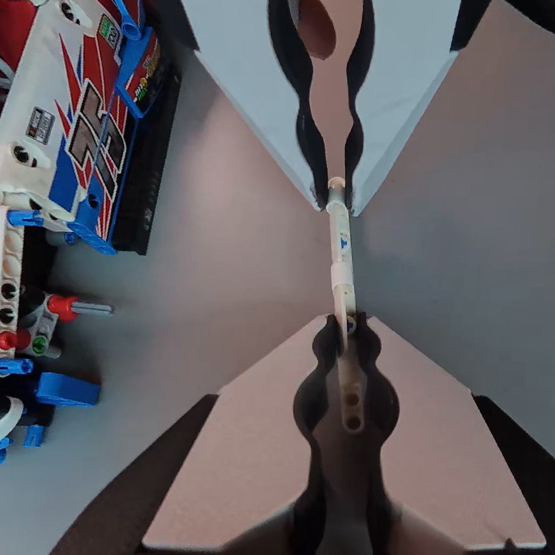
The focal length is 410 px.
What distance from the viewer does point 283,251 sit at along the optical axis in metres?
0.175

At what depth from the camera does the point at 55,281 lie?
0.193 meters

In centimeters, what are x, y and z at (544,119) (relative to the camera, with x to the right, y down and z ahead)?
(11.6, -6.7, 17.5)

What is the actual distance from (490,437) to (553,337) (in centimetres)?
8.3

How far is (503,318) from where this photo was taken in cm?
14.0

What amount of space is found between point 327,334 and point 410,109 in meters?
0.065

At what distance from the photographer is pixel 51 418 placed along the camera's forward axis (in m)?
0.162

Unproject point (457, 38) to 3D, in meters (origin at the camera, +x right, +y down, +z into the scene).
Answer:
(0.042, -0.053, 0.100)

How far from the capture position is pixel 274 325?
0.528 feet

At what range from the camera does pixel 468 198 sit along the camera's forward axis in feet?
0.546

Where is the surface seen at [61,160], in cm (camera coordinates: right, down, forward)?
(-7.3, -3.7, 17.0)

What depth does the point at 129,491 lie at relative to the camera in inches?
2.83

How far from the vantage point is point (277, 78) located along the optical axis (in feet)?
0.374

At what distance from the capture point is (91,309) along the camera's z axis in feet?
0.534
